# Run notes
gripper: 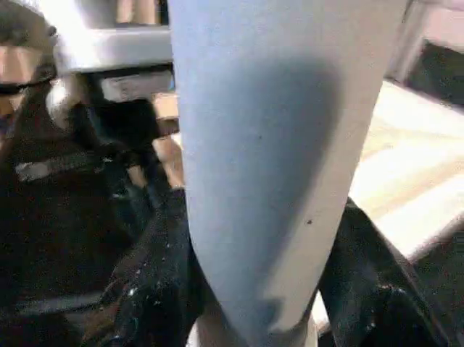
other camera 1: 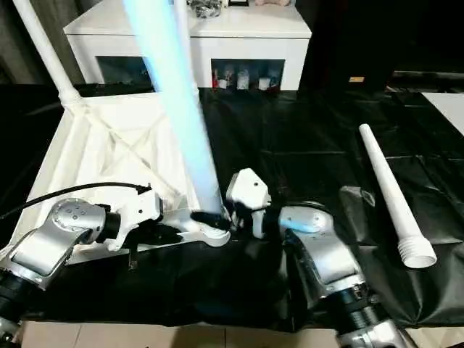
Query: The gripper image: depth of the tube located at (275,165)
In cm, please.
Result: Approximately 5.1 centimetres.
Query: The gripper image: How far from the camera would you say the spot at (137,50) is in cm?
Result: Approximately 14.3 centimetres.
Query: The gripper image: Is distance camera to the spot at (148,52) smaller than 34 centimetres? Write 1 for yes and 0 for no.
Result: 1
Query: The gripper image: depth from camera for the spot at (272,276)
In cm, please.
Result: Approximately 6.5 centimetres.
